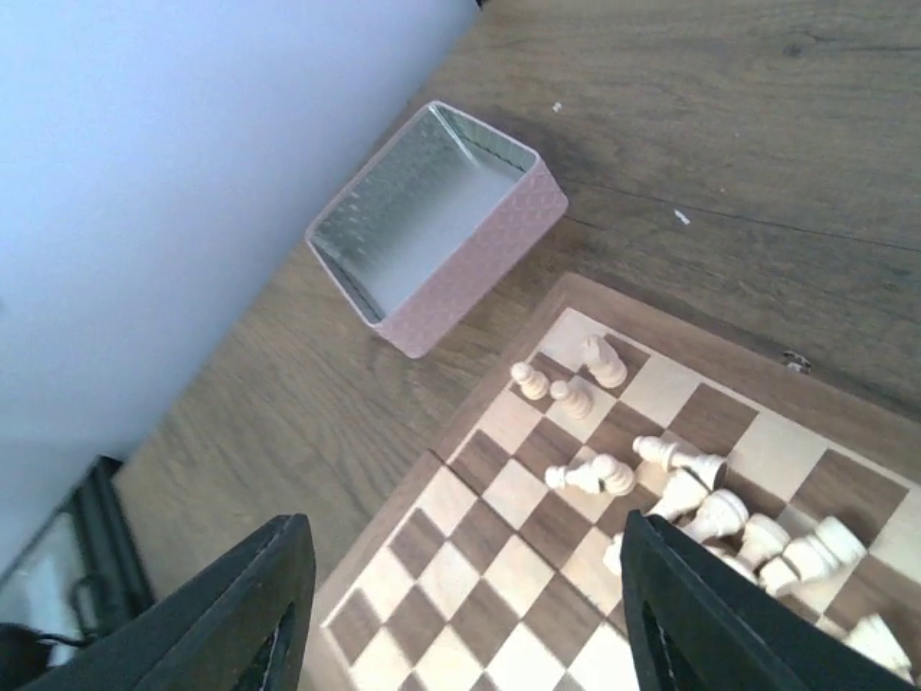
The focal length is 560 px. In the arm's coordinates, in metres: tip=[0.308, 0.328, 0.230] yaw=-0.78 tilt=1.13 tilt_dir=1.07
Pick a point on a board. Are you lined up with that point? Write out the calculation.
Board: pixel (475, 576)
Going straight down, the gripper lands at: (713, 666)
Gap right in the image ≈ -0.104 m
Gap up in the image ≈ 0.044 m
Image right, in the arm's axes = (cos(yaw), sin(yaw)) = (cos(-0.78), sin(-0.78)) = (0.711, -0.703)
Image up, in the arm's axes = (-sin(yaw), cos(yaw)) = (0.703, 0.711)
Move = gap right × image right + gap up × image up = -0.104 × (0.711, -0.703) + 0.044 × (0.703, 0.711) = (-0.043, 0.104) m
New position = tip + move = (0.308, 0.328) + (-0.043, 0.104) = (0.265, 0.432) m
Distance to move = √((-0.043)² + 0.104²) = 0.113 m
Lined up (within 0.02 m)? 0.113 ≥ 0.02, so no
